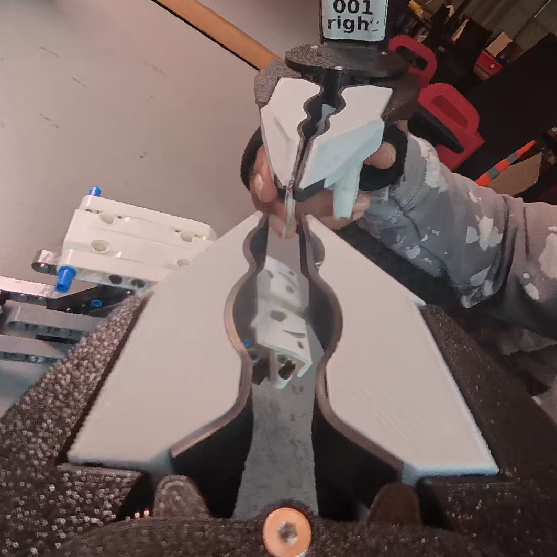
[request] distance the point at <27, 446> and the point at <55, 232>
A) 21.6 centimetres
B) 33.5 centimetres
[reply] A
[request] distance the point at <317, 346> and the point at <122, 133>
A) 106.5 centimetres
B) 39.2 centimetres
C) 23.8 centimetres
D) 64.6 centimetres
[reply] C
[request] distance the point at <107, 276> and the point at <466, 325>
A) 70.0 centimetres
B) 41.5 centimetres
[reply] B
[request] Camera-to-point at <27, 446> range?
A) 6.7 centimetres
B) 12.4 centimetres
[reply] A
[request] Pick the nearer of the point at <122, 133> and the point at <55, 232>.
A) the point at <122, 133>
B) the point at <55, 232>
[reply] B
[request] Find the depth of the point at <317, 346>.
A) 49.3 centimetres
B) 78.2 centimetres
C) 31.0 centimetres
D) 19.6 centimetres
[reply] C
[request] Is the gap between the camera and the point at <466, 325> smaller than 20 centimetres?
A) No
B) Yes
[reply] A
